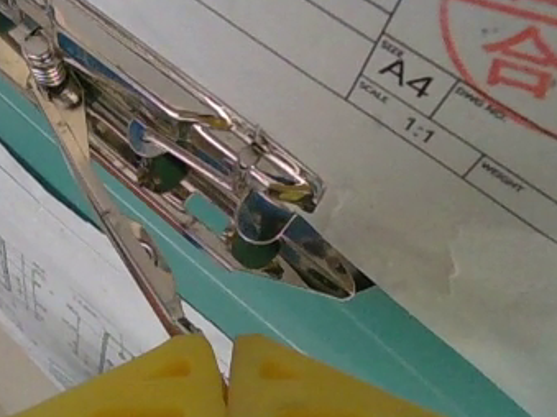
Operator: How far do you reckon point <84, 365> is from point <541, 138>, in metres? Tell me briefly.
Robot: Straight-line distance, point <84, 365> to point <541, 138>: 0.239 m.
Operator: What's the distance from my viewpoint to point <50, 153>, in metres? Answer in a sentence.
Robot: From the viewpoint of this photo, point <50, 153> is 0.146 m away.
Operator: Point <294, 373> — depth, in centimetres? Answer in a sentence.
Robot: Seen from the camera, point <294, 373> lies at a depth of 8.2 cm.
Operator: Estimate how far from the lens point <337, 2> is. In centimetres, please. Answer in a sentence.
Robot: Point <337, 2> lies at roughly 6.8 cm from the camera.
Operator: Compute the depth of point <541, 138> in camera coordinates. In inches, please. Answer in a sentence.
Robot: The estimated depth of point <541, 138> from the camera is 2.6 in.
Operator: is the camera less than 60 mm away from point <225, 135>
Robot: no
